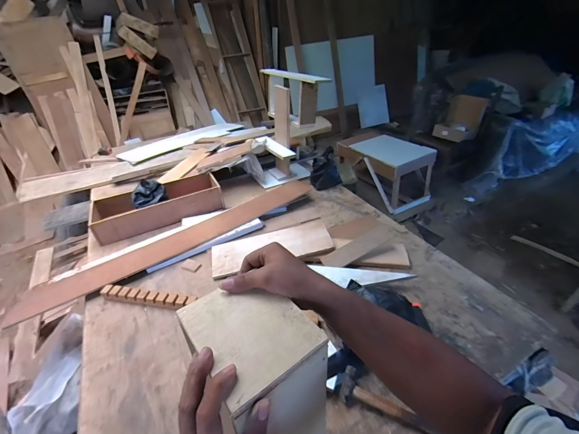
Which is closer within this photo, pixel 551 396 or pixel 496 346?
pixel 496 346

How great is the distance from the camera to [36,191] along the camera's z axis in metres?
1.507

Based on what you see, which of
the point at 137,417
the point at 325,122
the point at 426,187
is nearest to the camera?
the point at 137,417

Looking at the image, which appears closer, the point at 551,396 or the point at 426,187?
the point at 551,396

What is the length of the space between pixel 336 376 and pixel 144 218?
1.017m

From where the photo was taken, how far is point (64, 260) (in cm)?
182.9

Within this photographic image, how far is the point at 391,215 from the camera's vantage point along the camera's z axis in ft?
7.976

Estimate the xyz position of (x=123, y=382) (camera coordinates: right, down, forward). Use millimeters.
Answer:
(-436, 434, 749)

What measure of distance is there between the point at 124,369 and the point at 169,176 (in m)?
1.059

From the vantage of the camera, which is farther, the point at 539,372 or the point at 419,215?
the point at 419,215

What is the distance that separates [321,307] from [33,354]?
1.598 meters

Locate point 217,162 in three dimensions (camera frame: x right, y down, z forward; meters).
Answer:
(-0.372, -0.282, 1.464)

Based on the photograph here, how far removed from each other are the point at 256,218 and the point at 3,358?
1.820 meters

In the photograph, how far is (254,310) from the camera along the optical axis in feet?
1.179

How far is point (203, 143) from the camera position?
1.894 meters

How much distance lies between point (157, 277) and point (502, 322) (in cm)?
112.4

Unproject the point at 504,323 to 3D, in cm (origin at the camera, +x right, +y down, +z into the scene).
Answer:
(62.4, 30.7, 84.2)

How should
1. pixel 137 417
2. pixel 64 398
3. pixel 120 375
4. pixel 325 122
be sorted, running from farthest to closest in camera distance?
pixel 325 122, pixel 64 398, pixel 120 375, pixel 137 417

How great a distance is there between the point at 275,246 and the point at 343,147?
2389 mm

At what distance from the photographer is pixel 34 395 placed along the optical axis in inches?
35.50

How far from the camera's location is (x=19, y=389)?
154.1 cm

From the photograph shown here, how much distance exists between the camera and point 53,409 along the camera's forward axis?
888 mm

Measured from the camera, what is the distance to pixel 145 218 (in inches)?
49.81
